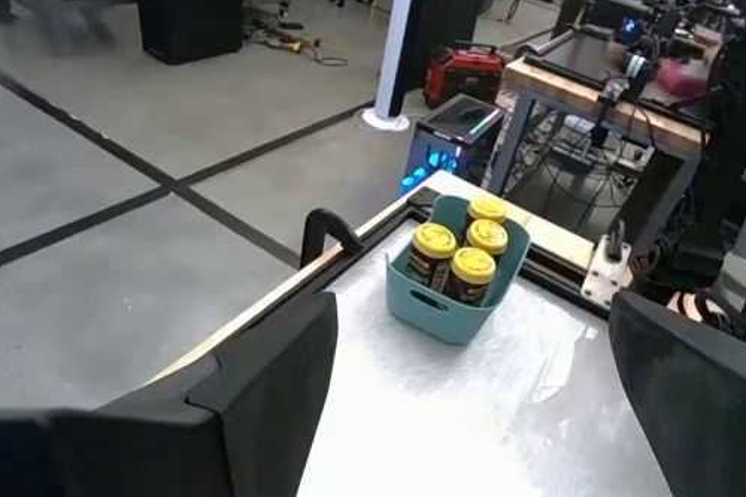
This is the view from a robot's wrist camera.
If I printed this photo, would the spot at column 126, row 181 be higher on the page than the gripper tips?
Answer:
Yes.
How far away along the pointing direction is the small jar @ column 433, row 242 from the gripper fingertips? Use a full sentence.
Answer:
Looking down the gripper's axis, the fingertips are behind the small jar @ column 433, row 242 by 412 millimeters.
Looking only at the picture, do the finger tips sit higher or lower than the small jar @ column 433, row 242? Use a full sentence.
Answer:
The finger tips are lower in the picture.
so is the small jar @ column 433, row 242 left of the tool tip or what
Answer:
Yes
